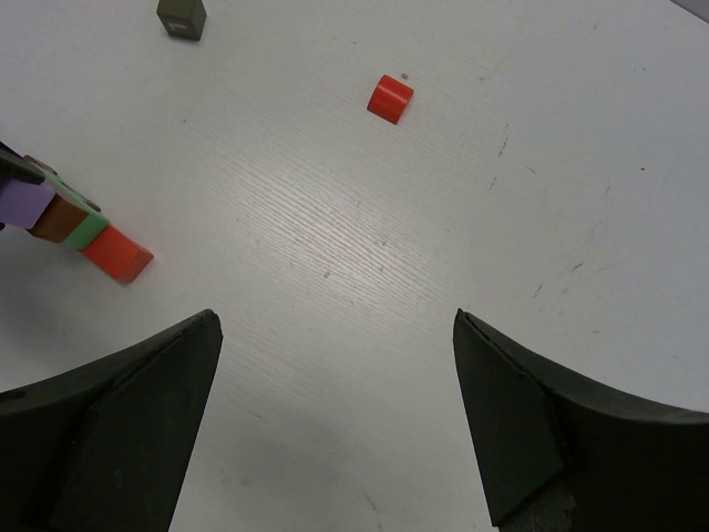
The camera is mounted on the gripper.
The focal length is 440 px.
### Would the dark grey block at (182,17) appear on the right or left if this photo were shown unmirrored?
left

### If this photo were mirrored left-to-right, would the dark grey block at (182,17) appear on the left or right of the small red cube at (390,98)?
right

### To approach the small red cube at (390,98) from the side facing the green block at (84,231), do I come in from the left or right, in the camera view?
left

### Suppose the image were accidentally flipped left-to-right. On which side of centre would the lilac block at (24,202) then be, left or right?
right

